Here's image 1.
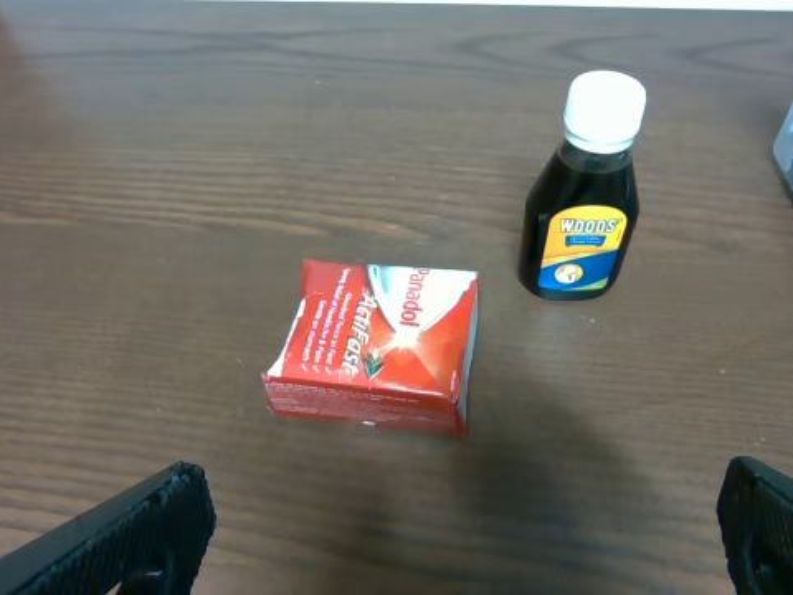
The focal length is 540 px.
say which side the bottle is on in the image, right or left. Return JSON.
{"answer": "right"}
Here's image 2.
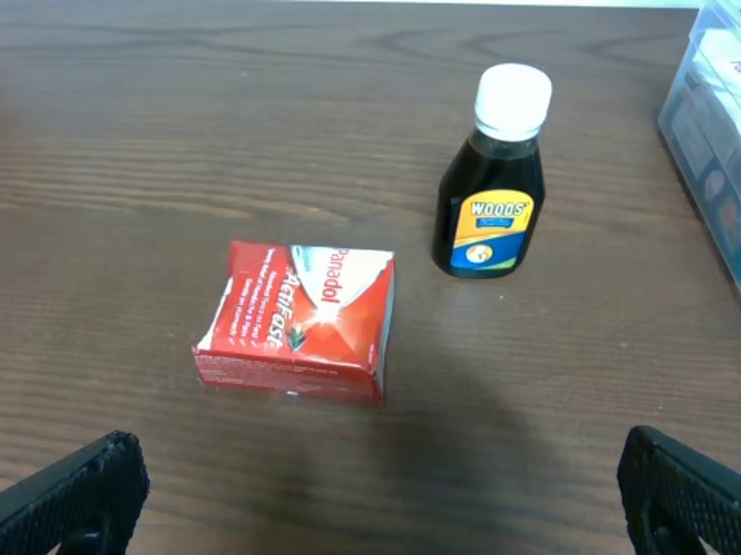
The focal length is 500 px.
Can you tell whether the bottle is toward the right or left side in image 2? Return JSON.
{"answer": "right"}
